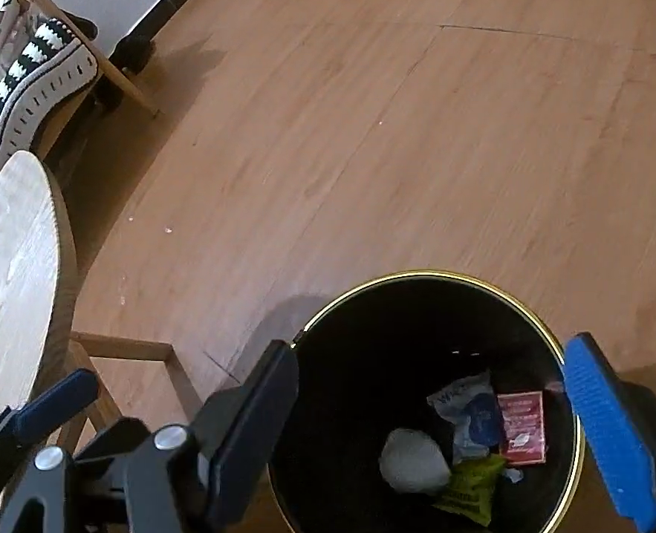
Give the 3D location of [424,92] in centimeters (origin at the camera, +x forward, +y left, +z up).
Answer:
(78.6, -17.1, 32.2)

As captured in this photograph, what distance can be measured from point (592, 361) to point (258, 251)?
760 millimetres

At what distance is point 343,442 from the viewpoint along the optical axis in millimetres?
433

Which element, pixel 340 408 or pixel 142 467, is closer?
pixel 142 467

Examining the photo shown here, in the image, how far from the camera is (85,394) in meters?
0.210

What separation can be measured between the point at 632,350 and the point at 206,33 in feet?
5.336

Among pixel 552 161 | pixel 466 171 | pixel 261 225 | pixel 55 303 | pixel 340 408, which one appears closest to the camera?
pixel 55 303

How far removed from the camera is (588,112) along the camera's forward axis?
0.593m

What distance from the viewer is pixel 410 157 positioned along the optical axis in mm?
734

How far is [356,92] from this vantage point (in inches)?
34.70

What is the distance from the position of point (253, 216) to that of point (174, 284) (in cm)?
22.9

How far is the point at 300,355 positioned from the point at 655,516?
12.85 inches

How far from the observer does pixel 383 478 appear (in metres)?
0.459

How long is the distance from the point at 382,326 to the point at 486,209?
1.014ft

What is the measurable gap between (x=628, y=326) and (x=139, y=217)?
109.4 centimetres

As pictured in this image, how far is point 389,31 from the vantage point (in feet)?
3.041

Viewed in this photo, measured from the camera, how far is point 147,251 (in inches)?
40.50

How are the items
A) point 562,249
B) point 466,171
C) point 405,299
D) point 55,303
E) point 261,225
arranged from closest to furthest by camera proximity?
point 55,303
point 405,299
point 562,249
point 466,171
point 261,225

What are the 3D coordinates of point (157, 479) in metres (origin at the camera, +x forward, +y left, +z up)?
(0.073, 0.033, -0.038)

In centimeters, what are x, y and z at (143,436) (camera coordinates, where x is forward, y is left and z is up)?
(14.1, 6.6, -5.8)

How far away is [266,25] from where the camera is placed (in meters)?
1.251

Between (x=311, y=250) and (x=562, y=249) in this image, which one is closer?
(x=562, y=249)

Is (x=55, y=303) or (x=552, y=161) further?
(x=552, y=161)
